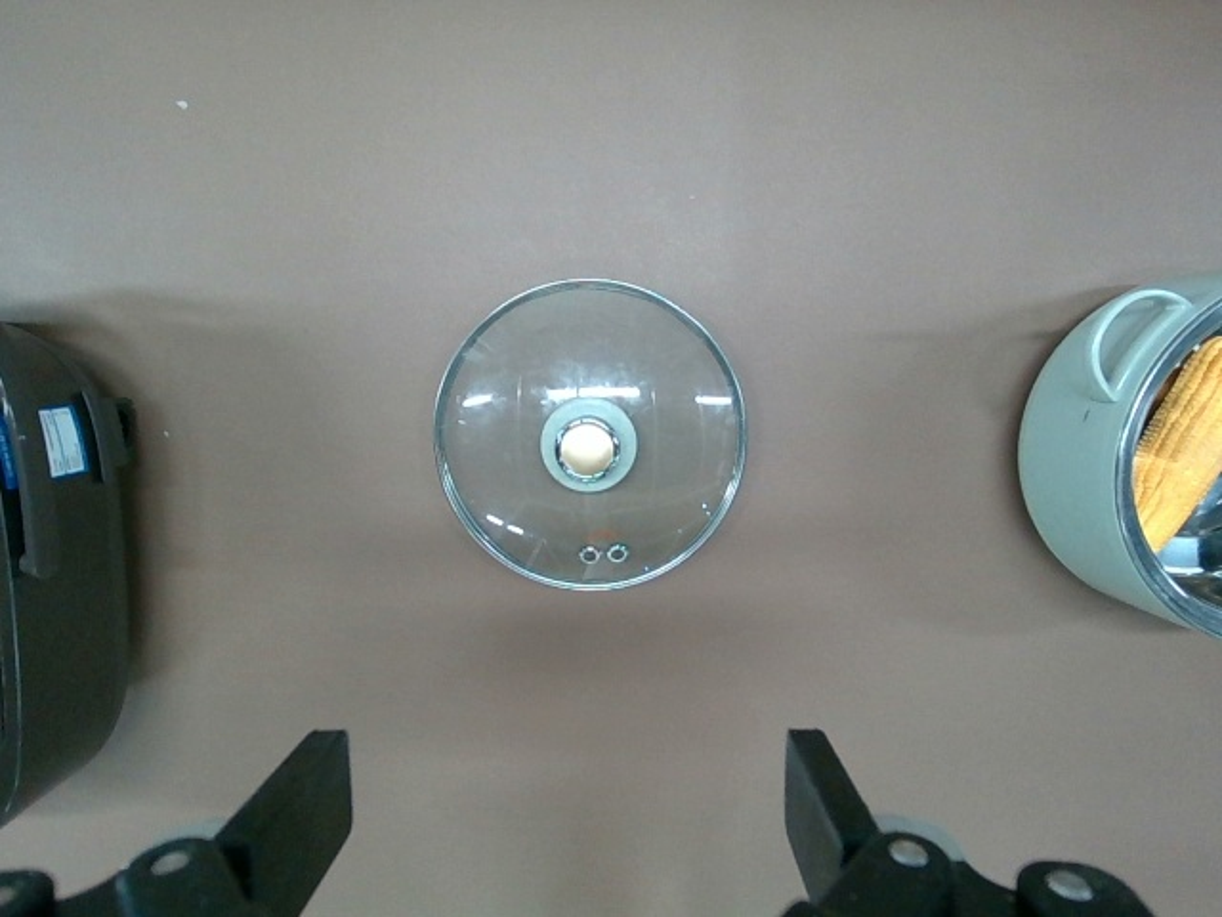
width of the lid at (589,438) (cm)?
23.6 cm

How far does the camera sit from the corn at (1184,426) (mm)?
496 mm

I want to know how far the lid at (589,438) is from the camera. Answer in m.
0.513 m

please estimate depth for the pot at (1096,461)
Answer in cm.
45.9 cm

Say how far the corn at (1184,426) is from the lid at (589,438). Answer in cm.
40.4 cm

